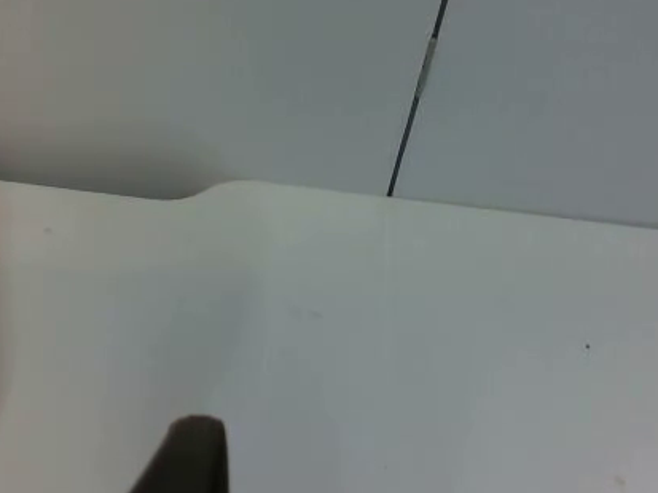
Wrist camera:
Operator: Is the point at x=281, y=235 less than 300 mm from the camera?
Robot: no
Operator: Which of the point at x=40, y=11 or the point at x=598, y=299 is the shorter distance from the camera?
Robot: the point at x=40, y=11
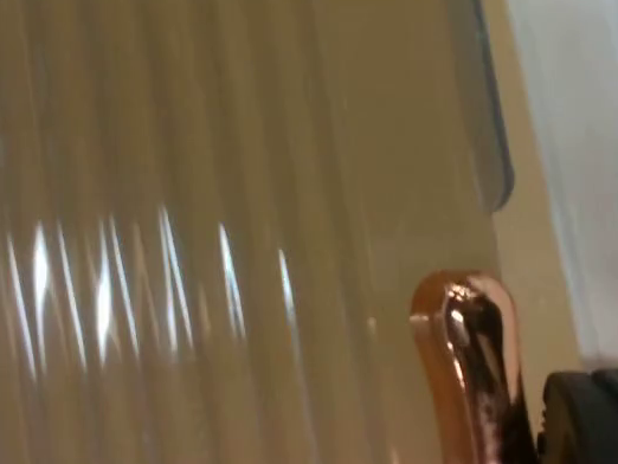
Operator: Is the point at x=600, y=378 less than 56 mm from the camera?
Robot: no
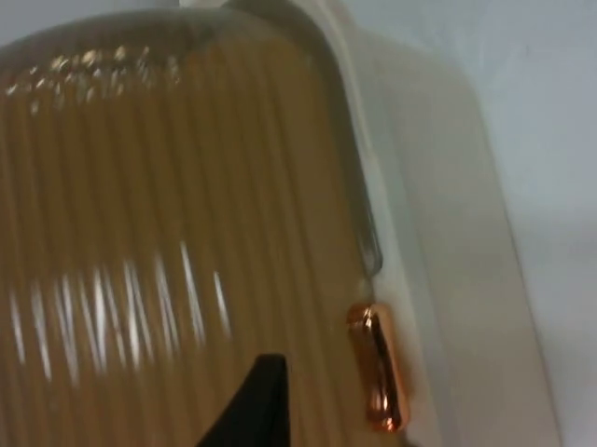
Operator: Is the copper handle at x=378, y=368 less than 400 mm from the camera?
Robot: yes
